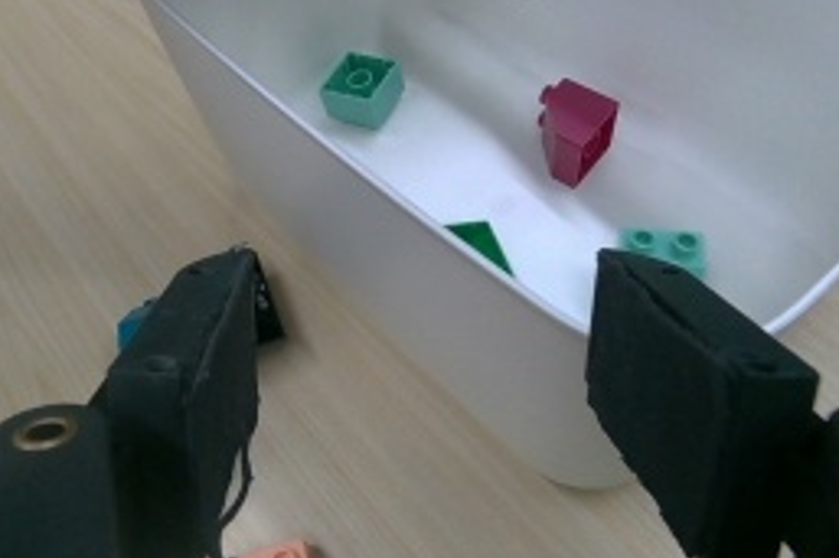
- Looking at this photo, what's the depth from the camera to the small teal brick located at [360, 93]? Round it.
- Approx. 37 cm
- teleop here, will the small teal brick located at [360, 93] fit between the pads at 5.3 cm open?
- Yes
